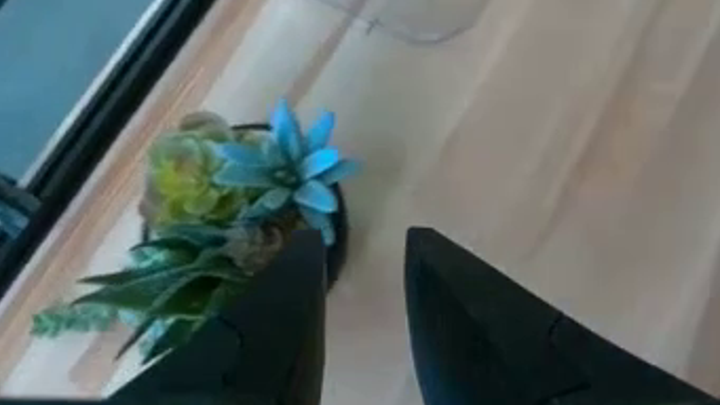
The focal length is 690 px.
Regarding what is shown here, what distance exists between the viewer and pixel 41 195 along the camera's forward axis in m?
0.40

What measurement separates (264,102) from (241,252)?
0.534 ft

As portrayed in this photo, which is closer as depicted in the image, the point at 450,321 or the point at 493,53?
the point at 450,321

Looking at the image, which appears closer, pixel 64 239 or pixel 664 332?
pixel 664 332

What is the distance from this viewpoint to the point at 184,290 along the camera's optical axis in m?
0.27

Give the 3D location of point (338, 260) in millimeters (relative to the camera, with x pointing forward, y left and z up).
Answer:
(328, 11, -27)

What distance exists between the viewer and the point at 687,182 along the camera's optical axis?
33.8 cm

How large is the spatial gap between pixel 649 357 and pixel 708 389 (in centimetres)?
2.5

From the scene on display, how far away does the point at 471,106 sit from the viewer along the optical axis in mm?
375

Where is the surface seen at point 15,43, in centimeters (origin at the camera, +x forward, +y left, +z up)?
(167.4, 89.1, 41.1)

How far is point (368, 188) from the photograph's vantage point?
14.73 inches

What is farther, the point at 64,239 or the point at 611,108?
the point at 64,239

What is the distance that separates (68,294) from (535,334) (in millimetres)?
375

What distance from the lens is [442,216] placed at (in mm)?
360

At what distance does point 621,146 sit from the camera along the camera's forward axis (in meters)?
0.35

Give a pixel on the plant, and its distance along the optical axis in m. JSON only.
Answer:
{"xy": [231, 199], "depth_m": 0.301}

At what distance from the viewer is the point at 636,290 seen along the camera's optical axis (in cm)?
32.8

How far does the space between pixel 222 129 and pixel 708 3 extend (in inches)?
10.27
